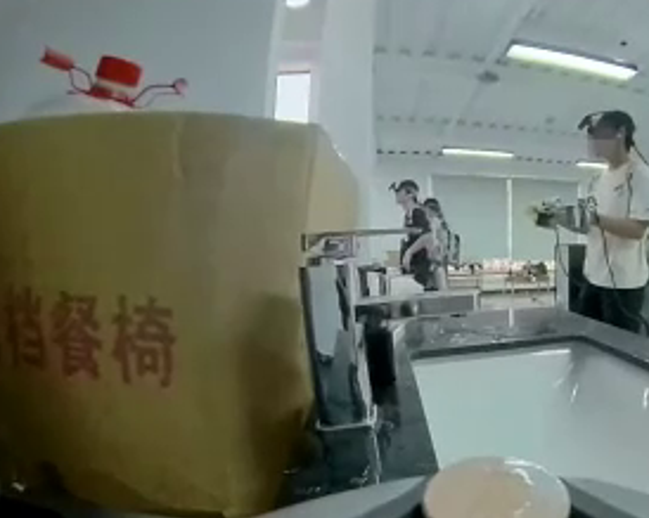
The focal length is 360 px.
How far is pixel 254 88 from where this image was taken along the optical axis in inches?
37.78

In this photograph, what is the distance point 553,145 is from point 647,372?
16.972 feet

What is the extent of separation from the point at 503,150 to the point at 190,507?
16.903ft

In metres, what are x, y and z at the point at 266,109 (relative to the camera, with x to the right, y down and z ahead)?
(-0.164, -0.380, 0.969)

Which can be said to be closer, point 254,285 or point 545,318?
point 254,285

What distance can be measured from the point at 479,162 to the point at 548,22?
2.45 m

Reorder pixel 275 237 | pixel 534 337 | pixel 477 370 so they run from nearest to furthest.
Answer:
pixel 275 237
pixel 477 370
pixel 534 337

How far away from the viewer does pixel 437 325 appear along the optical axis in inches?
27.98

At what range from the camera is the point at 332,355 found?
0.31 m

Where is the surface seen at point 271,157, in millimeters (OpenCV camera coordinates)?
(-55, -100, 378)

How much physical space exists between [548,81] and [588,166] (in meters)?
1.87

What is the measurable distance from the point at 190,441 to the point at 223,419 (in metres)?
0.05

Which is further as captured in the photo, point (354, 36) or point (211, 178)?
point (354, 36)

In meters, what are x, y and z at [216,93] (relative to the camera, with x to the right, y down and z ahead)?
(-0.298, -0.421, 0.969)

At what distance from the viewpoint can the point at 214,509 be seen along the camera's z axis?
0.38 m

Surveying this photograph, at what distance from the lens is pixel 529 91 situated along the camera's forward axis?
11.773 ft

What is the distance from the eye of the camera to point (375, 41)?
3263mm

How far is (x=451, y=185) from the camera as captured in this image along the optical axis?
193.53 inches

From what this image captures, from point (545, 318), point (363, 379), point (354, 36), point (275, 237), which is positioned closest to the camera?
point (363, 379)

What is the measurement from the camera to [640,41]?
6.981 ft

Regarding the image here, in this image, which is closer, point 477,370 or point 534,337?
point 477,370

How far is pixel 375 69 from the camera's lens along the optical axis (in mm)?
3658

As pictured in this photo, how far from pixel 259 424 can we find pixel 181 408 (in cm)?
8.7
